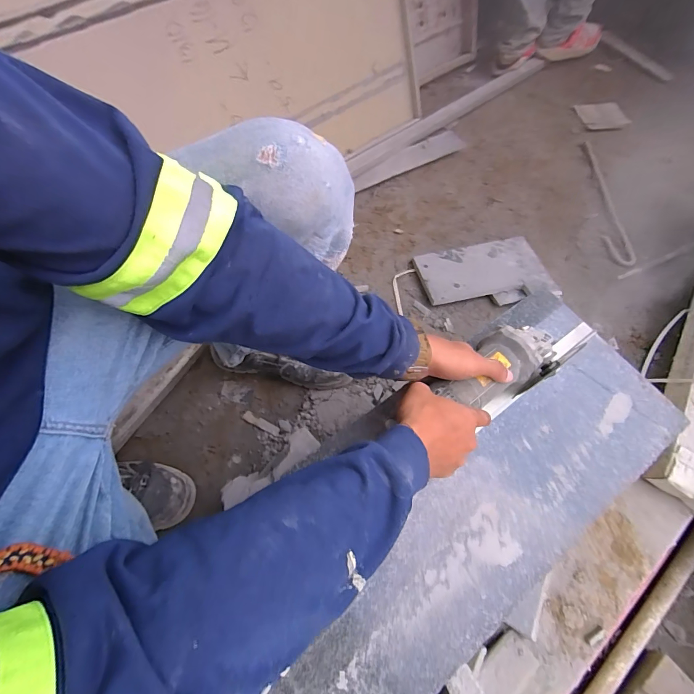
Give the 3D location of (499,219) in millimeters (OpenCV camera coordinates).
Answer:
(402, -335, 934)

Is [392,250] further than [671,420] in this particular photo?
Yes

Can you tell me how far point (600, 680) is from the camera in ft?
2.180

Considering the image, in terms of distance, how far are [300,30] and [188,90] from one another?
10.91 inches

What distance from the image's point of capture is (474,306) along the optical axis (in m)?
0.815

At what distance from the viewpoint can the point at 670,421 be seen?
0.488 metres

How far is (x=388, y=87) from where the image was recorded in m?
0.982

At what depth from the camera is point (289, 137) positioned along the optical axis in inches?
10.74

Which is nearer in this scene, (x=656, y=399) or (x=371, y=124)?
(x=656, y=399)

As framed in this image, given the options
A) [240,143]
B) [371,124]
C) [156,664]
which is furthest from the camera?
[371,124]

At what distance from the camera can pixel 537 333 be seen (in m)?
0.460

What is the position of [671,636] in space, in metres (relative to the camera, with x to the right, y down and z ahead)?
(0.644, 0.575, 0.703)

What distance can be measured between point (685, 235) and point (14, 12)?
1.490 m

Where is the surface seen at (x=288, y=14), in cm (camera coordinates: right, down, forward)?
(-12.5, -70.4, 75.1)

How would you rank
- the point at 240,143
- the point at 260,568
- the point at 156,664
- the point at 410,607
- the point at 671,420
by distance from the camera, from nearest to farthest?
1. the point at 156,664
2. the point at 260,568
3. the point at 240,143
4. the point at 410,607
5. the point at 671,420

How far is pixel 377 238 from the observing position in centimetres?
90.9

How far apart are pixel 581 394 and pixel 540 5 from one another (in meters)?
1.214

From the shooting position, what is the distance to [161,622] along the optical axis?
172 mm

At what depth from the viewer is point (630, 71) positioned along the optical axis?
3.920ft

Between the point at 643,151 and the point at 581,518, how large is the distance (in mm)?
1150

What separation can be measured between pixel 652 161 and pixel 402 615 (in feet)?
4.339

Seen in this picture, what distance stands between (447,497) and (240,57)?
0.923 metres

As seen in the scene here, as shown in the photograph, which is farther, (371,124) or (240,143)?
(371,124)
